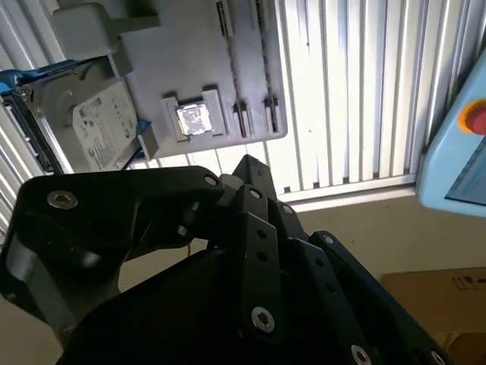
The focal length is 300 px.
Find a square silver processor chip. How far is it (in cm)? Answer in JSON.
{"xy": [194, 122], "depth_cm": 34.3}
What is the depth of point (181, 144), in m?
0.367
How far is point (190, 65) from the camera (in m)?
0.321
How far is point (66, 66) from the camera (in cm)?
23.7
